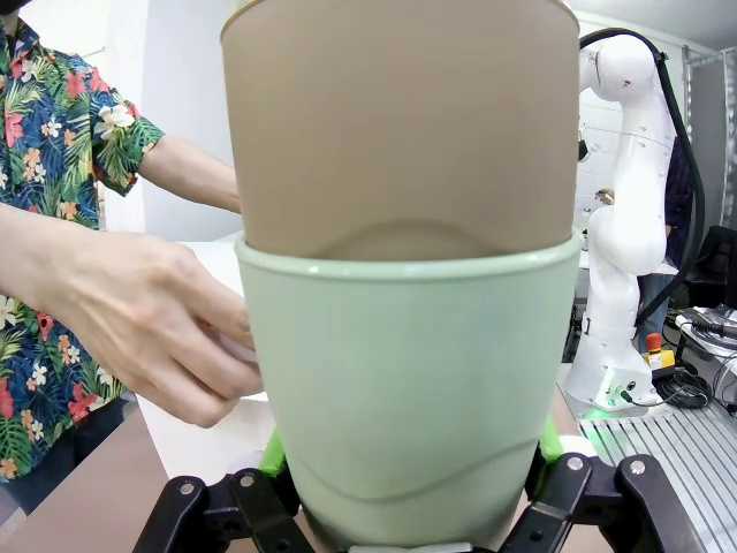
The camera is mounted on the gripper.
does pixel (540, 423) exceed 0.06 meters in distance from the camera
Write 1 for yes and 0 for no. 1
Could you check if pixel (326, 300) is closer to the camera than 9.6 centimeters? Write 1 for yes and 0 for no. 1
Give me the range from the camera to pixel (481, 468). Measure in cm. About 7.9 centimeters from the camera.
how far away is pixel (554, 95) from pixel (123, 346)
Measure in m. About 0.205 meters.
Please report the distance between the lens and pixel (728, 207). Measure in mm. Somewhere near 2609 millimeters.
